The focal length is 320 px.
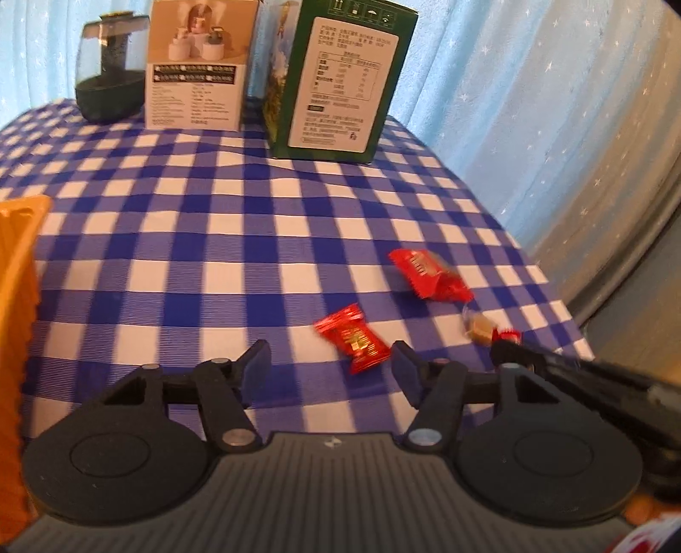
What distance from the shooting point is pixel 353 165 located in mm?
370

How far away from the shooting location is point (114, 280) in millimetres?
186

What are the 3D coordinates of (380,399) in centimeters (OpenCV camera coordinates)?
(3.0, 7.9, 18.1)

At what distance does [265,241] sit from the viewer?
0.247 metres

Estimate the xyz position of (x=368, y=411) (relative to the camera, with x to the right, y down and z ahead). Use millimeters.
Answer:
(21, 84, 174)

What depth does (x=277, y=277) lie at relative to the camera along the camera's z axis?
0.226 m

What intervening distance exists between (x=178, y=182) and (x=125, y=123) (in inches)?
7.86

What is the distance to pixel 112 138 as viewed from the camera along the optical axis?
31.1 cm

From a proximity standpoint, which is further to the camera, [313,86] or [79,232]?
[313,86]

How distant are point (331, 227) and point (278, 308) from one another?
0.325ft

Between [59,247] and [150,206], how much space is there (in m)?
0.091

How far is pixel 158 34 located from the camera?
260 millimetres

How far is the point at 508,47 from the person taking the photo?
0.477 meters

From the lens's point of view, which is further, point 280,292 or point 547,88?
point 547,88

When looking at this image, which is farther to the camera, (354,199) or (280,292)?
(354,199)

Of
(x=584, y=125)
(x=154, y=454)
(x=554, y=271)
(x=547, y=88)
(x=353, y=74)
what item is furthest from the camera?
(x=554, y=271)

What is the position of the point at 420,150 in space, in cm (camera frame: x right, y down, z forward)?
(13.9, -18.8, 46.6)

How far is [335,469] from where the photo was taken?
0.051 metres

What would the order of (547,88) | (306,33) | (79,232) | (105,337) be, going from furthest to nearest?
(547,88), (306,33), (79,232), (105,337)

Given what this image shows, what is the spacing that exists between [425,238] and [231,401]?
265mm

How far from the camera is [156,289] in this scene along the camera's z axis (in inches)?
7.58

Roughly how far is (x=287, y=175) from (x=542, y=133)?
0.660m

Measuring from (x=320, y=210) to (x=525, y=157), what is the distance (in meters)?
0.646
